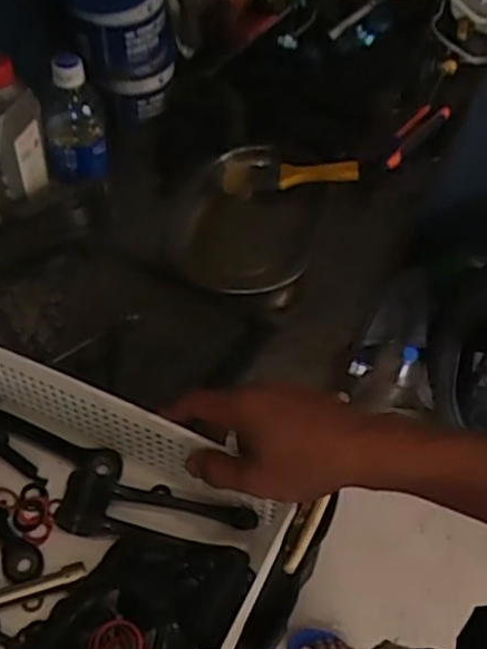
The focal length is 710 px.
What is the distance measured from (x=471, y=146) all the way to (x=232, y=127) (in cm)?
51.3

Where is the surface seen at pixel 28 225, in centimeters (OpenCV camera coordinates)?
(-21.8, -10.0, 72.0)

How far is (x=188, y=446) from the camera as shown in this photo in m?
0.52

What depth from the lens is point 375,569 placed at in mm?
1330

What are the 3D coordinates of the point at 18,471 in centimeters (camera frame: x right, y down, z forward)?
(-18.6, 12.2, 57.2)

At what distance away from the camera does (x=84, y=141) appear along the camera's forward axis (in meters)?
0.76

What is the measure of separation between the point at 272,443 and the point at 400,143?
51.4 cm

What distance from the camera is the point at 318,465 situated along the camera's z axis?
17.86 inches

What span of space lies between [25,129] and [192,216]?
222 mm

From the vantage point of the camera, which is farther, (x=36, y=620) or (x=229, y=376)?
(x=229, y=376)

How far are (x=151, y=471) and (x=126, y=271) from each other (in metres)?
0.26

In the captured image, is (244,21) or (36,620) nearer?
(36,620)

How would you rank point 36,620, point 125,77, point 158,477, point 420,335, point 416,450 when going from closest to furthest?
point 416,450, point 36,620, point 158,477, point 125,77, point 420,335

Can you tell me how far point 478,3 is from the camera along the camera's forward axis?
1054 mm

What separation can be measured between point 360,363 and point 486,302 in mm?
268

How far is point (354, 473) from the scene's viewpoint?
450 mm

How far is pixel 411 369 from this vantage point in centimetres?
144.9

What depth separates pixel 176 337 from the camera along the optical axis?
698 millimetres

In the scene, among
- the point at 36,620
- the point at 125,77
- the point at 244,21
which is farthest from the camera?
the point at 244,21

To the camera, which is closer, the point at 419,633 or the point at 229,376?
the point at 229,376

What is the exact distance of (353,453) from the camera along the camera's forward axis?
451 mm

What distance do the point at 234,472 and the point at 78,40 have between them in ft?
1.74

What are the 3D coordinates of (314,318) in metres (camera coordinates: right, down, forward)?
(0.072, -0.005, 0.737)
